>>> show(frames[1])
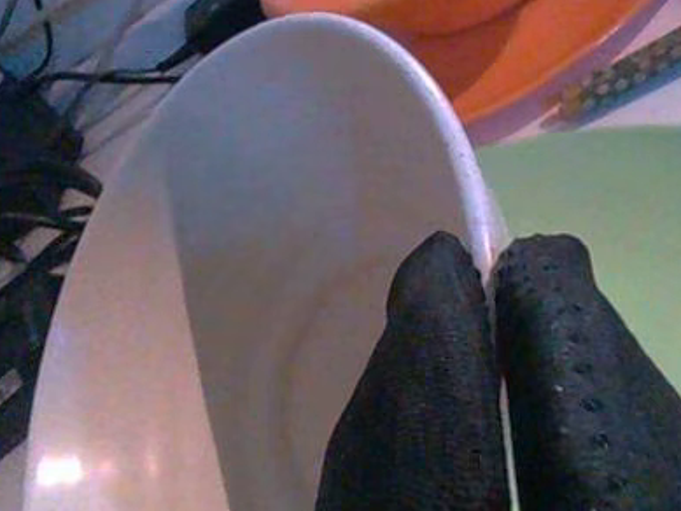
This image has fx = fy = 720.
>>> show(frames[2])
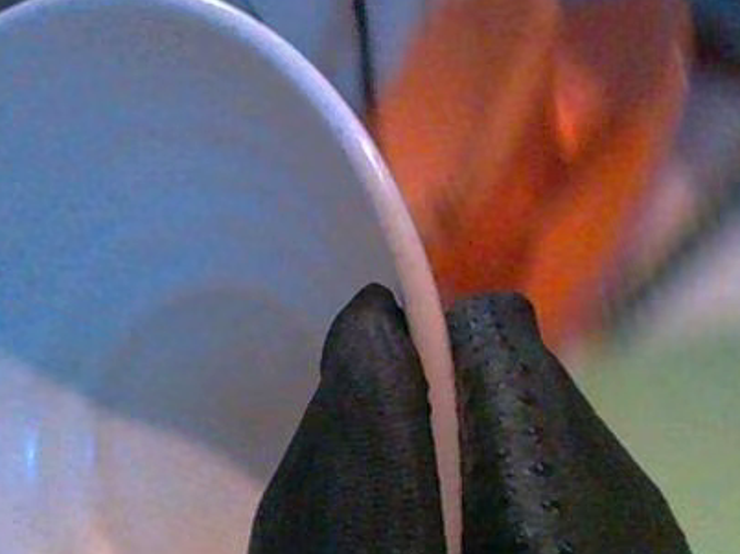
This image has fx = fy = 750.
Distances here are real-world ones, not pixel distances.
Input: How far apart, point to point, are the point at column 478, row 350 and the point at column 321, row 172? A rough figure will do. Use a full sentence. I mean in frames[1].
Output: Taking depth into account, the point at column 478, row 350 and the point at column 321, row 172 are 11 centimeters apart.
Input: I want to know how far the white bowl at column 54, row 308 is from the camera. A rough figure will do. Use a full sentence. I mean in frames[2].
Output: The white bowl at column 54, row 308 appears at a camera distance of 16 centimeters.
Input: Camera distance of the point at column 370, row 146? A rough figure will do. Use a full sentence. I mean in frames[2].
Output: The point at column 370, row 146 sits 8 centimeters from the camera.
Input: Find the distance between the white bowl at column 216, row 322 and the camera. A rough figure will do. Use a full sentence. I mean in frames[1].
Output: From where the picture was taken, the white bowl at column 216, row 322 is about 20 centimeters away.
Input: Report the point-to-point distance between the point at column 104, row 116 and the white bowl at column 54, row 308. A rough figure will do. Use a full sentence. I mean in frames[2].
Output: The distance of the point at column 104, row 116 from the white bowl at column 54, row 308 is about 5 centimeters.
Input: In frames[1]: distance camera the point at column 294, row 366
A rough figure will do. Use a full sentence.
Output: From where the picture was taken, the point at column 294, row 366 is about 19 centimeters away.
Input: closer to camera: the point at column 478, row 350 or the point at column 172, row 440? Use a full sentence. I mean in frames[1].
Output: Between the point at column 478, row 350 and the point at column 172, row 440, the lens is nearest to the point at column 478, row 350.
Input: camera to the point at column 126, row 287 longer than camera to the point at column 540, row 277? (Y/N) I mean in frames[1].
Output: Y
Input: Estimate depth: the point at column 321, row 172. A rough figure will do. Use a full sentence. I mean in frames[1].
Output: The camera's distance to the point at column 321, row 172 comes out to 17 centimeters.
